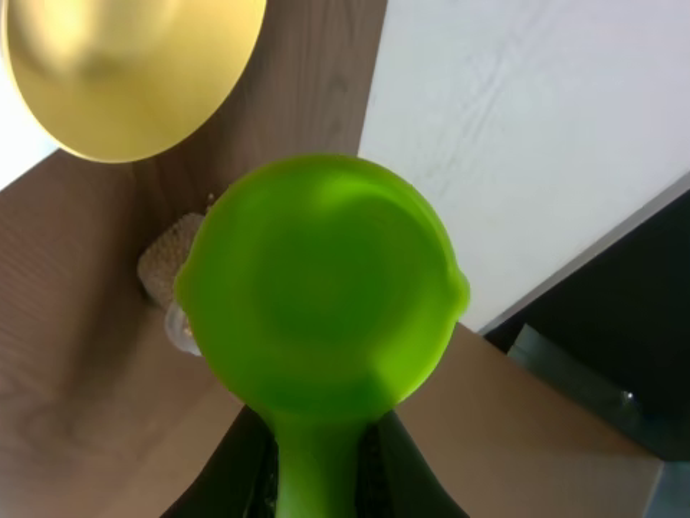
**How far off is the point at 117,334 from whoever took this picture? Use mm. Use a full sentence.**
The distance from the camera to the point at 117,334 is 471 mm.

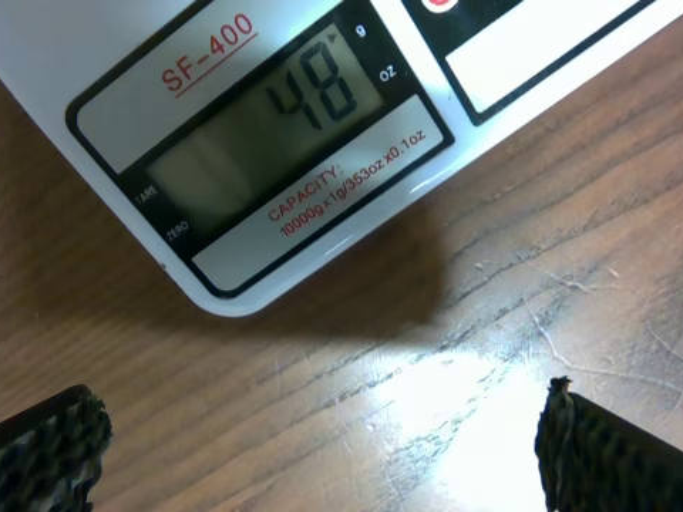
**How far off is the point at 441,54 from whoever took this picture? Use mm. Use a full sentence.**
The distance from the camera to the point at 441,54 is 102 mm.

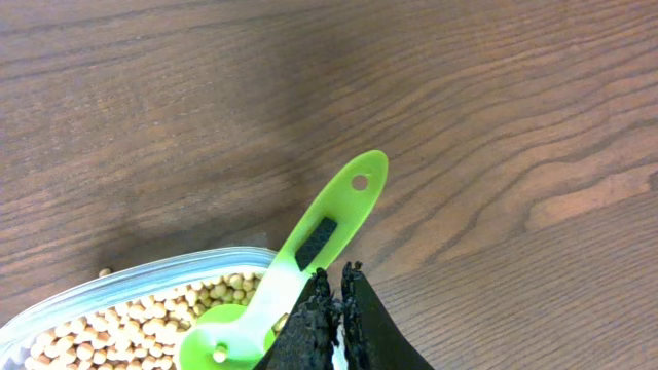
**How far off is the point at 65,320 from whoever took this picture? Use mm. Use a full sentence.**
The distance from the camera to the point at 65,320 is 146 mm.

